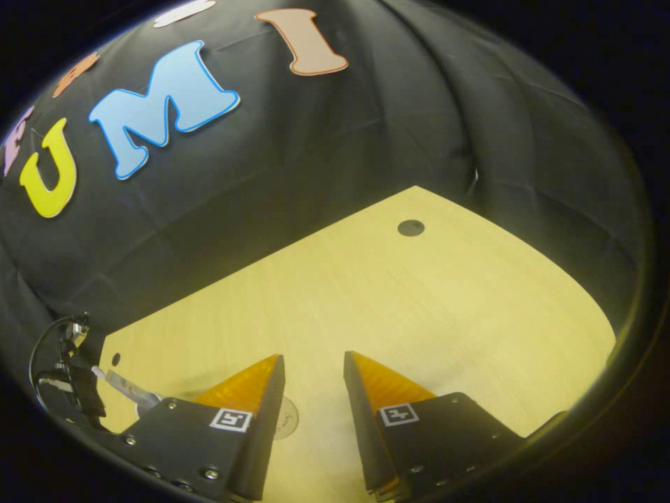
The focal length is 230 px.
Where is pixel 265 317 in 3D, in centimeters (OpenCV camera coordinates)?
(-12.8, 13.8, 39.8)

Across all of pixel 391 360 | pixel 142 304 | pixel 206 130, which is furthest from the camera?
pixel 142 304

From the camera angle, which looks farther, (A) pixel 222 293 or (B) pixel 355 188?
(B) pixel 355 188

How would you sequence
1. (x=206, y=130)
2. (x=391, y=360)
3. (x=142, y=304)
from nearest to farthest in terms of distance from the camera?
(x=391, y=360), (x=206, y=130), (x=142, y=304)

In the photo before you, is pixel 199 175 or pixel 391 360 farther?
pixel 199 175

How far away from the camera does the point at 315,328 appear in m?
0.346

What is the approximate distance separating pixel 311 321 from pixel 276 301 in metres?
0.104

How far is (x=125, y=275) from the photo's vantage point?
1.583 feet

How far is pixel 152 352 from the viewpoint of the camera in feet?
1.302

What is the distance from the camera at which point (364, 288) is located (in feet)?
1.265

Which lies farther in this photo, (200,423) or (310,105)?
(310,105)

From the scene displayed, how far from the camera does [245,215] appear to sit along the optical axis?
51.6 cm

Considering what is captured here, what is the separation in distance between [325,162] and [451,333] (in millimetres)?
477

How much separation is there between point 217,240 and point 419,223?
19.11 inches

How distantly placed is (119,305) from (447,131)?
4.149 feet

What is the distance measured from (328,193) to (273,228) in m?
0.170

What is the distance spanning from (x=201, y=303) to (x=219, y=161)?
0.400 meters

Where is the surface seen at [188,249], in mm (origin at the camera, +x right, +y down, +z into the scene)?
(-380, -14, 514)

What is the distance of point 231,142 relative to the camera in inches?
15.79

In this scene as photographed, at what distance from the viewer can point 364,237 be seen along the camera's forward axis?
507 mm

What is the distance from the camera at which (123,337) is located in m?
0.493

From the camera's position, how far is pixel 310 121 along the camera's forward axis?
445 mm

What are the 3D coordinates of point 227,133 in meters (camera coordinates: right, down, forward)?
(-0.209, -0.289, 0.384)
